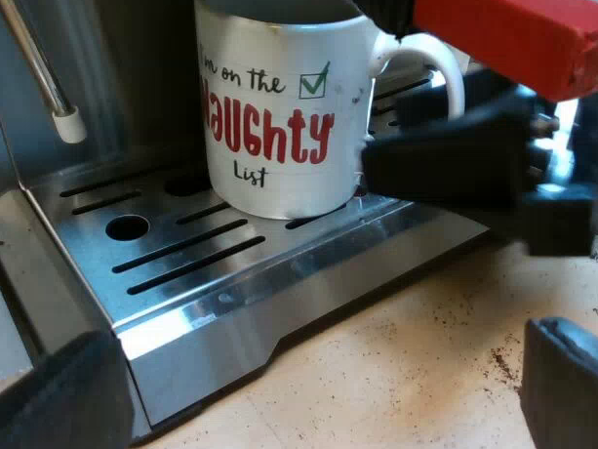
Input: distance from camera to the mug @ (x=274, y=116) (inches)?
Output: Approx. 9.8 inches.
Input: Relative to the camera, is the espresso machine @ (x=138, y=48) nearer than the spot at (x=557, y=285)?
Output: Yes.
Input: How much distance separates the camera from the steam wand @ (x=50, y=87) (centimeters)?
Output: Approx. 27.2 centimeters.
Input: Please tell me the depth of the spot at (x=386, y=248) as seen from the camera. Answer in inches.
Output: Approx. 11.3 inches.
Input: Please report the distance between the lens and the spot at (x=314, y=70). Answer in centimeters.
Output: Approx. 23.9 centimeters.
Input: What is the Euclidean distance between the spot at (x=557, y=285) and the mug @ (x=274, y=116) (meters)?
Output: Approx. 0.198 meters.
